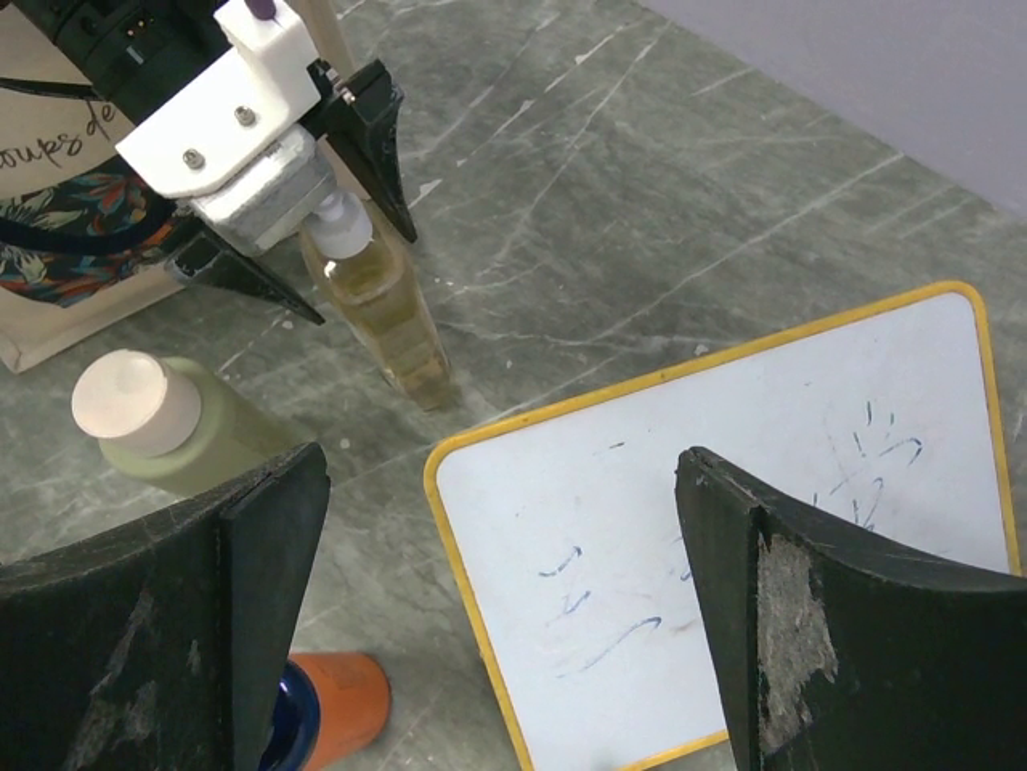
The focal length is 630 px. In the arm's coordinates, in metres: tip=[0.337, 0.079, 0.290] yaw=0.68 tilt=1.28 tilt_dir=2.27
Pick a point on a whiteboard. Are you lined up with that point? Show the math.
Whiteboard: at (860, 410)
Spot straight below the gripper: (541, 551)
Offset right in the image: about 0.165 m
Offset up in the image: about 0.069 m
Image right, in the arm's axes = (cos(yaw), sin(yaw)) = (cos(0.68), sin(0.68)) = (0.778, 0.629)
Image up, in the arm's axes = (-sin(yaw), cos(yaw)) = (-0.629, 0.778)
Move = offset right * image right + offset up * image up = 0.165 * (0.778, 0.629) + 0.069 * (-0.629, 0.778) = (0.085, 0.157) m
Target = tip + move = (0.337, 0.079) + (0.085, 0.157) = (0.422, 0.236) m
Distance to move = sqrt(0.085^2 + 0.157^2) = 0.179 m
Lined up (within 0.02 m)? 0.179 >= 0.02, so no
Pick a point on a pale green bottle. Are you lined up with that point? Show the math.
Pale green bottle: at (172, 426)
Spot straight below the gripper: (541, 551)
Offset right in the image: about -0.184 m
Offset up in the image: about 0.057 m
Image right, in the arm's axes = (cos(yaw), sin(yaw)) = (cos(0.68), sin(0.68)) = (0.778, 0.629)
Image up, in the arm's axes = (-sin(yaw), cos(yaw)) = (-0.629, 0.778)
Move = offset right * image right + offset up * image up = -0.184 * (0.778, 0.629) + 0.057 * (-0.629, 0.778) = (-0.179, -0.071) m
Target = tip + move = (0.337, 0.079) + (-0.179, -0.071) = (0.158, 0.008) m
Distance to move = sqrt((-0.179)^2 + (-0.071)^2) = 0.193 m
Lined up (within 0.02 m)? 0.193 >= 0.02, so no
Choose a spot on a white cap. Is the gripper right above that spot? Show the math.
White cap: at (133, 402)
Spot straight below the gripper: (541, 551)
Offset right in the image: about -0.195 m
Offset up in the image: about 0.064 m
Image right, in the arm's axes = (cos(yaw), sin(yaw)) = (cos(0.68), sin(0.68)) = (0.778, 0.629)
Image up, in the arm's axes = (-sin(yaw), cos(yaw)) = (-0.629, 0.778)
Move = offset right * image right + offset up * image up = -0.195 * (0.778, 0.629) + 0.064 * (-0.629, 0.778) = (-0.192, -0.073) m
Target = tip + move = (0.337, 0.079) + (-0.192, -0.073) = (0.145, 0.006) m
Distance to move = sqrt((-0.192)^2 + (-0.073)^2) = 0.205 m
Lined up (within 0.02 m)? 0.205 >= 0.02, so no
